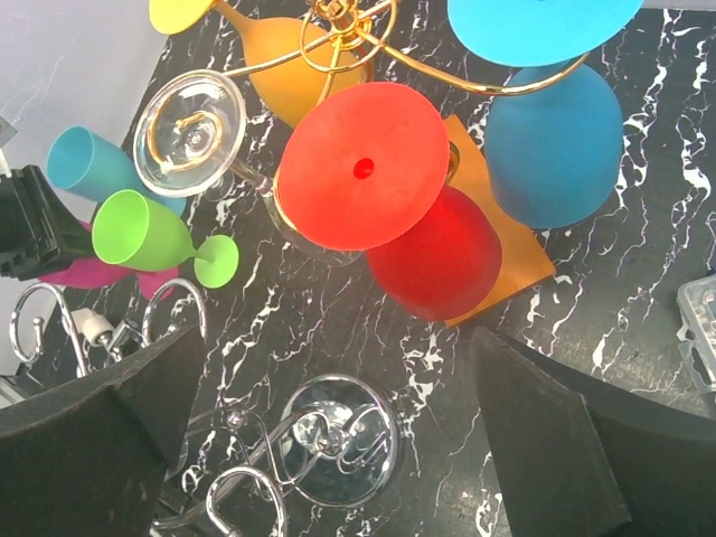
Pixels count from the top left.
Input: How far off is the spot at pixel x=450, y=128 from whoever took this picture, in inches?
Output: It's roughly 21.7 inches from the lens.
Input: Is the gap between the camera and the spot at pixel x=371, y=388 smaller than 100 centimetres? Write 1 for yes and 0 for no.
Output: 1
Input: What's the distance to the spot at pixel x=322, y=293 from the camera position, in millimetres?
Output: I'd say 589 millimetres.
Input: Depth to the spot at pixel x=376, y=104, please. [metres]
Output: 0.207 metres or so.
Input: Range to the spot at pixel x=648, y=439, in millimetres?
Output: Estimated at 65 millimetres.
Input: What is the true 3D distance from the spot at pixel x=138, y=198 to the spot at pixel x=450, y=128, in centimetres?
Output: Roughly 35.3 centimetres in a straight line.
